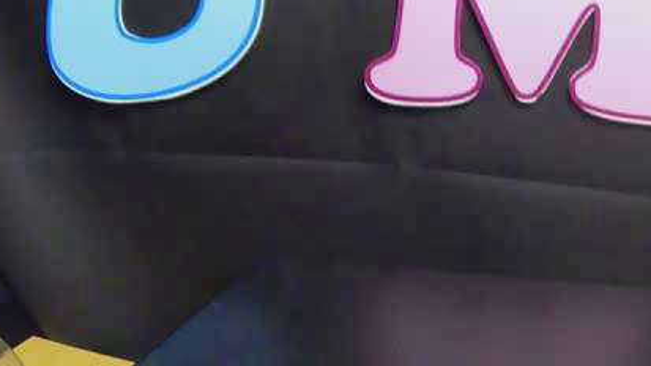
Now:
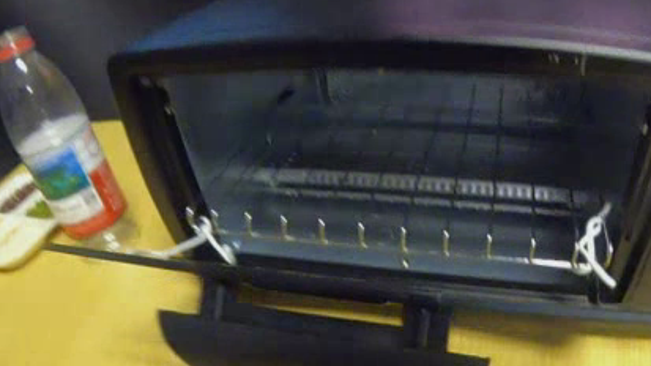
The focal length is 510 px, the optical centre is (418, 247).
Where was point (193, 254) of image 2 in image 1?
out of view
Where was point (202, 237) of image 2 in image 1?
out of view
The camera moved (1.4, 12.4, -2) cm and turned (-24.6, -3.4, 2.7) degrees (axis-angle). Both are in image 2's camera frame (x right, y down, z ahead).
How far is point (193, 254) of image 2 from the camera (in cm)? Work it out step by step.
Match in image 1: out of view, so can't triangulate
Estimated depth ≈ 28.3 cm
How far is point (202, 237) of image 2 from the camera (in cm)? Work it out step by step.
Match in image 1: out of view, so can't triangulate
Estimated depth ≈ 26.9 cm
